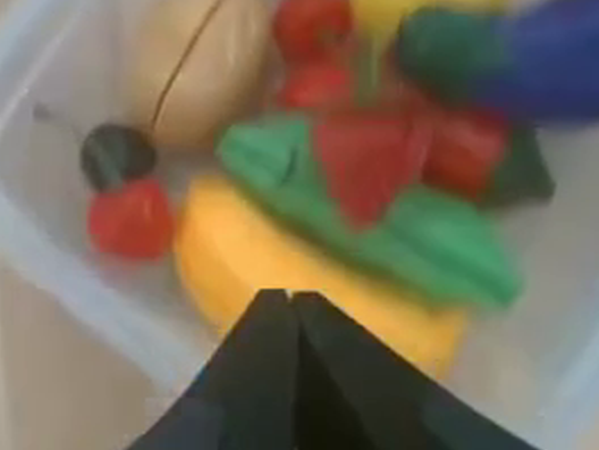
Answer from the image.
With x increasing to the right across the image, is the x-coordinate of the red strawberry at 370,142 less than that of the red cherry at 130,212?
no
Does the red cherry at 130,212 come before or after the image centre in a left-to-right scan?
before
